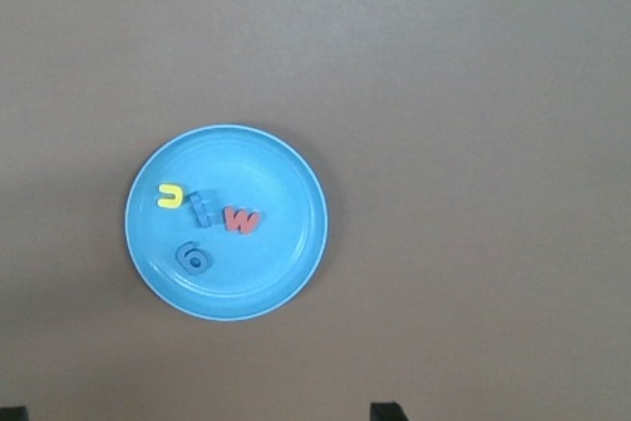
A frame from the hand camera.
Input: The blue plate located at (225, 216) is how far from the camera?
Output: The distance between the lens and the blue plate located at (225, 216) is 58.1 cm.
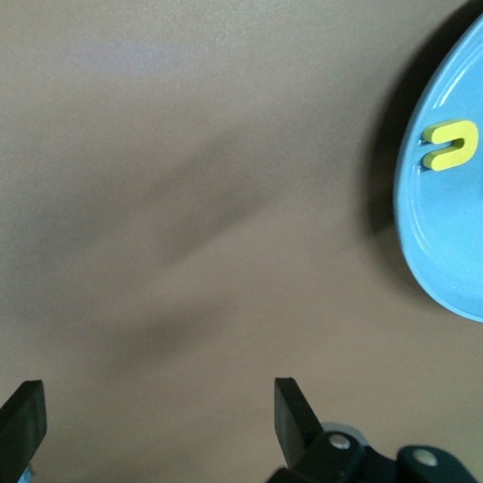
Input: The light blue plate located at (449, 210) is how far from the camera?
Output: The distance between the lens and the light blue plate located at (449, 210) is 22.1 cm.
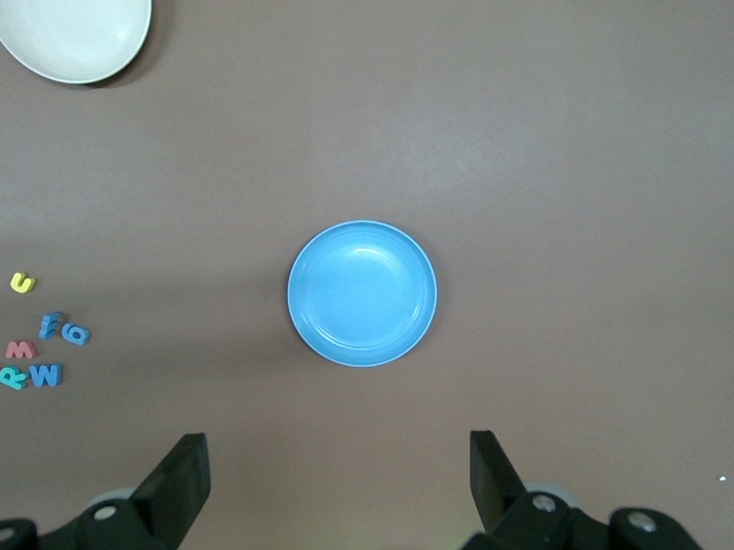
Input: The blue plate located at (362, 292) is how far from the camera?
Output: The distance between the lens and the blue plate located at (362, 292) is 60.8 cm.
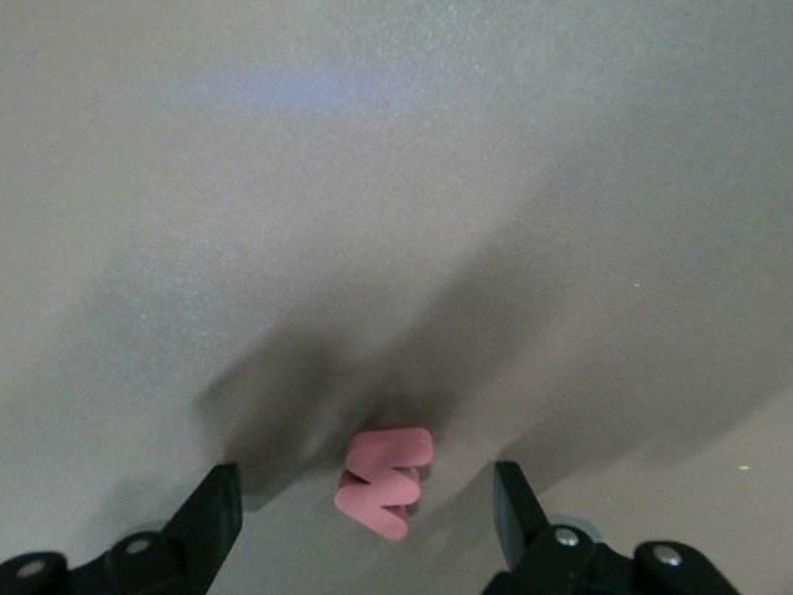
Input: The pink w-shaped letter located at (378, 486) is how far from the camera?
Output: The distance between the lens and the pink w-shaped letter located at (378, 486) is 14.0 cm.
